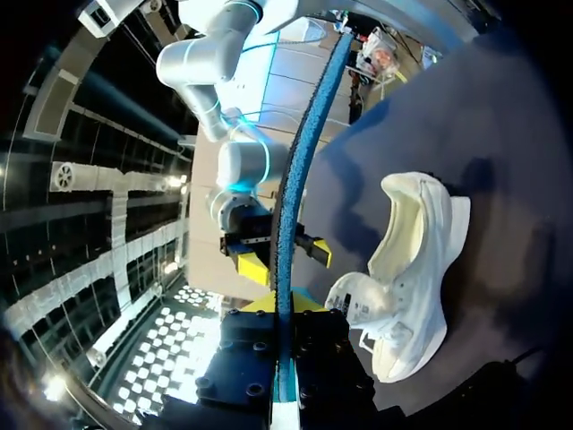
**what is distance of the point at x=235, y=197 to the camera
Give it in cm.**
About 35.4 cm

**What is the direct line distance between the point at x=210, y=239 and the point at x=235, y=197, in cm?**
About 224.6 cm

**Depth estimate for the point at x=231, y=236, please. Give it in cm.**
About 25.2 cm

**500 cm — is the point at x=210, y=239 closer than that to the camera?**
Yes

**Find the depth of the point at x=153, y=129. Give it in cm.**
About 406.6 cm

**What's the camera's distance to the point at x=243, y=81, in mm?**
About 1465 mm

